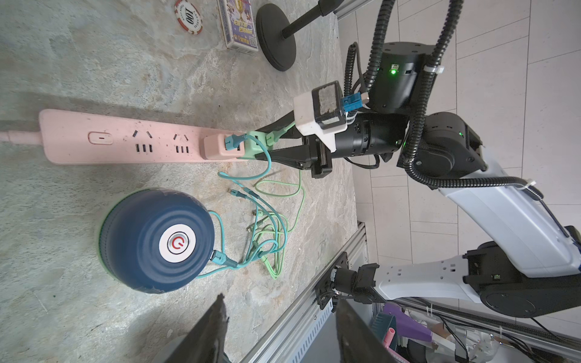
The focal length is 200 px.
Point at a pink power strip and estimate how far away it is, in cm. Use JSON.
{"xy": [81, 138], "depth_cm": 18.6}
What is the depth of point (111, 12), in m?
0.224
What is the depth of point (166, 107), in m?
0.266
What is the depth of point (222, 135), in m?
0.251
